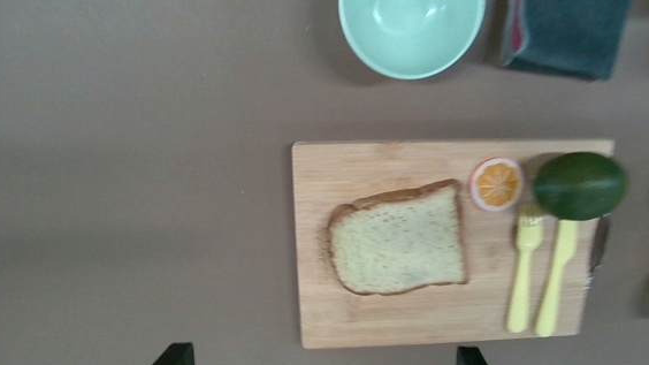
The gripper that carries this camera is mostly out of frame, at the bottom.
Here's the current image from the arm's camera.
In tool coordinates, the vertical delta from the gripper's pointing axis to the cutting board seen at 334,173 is 0.049 m up.
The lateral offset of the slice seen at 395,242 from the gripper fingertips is 0.053 m to the right.
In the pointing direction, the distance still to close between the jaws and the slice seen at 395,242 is 0.307 m.
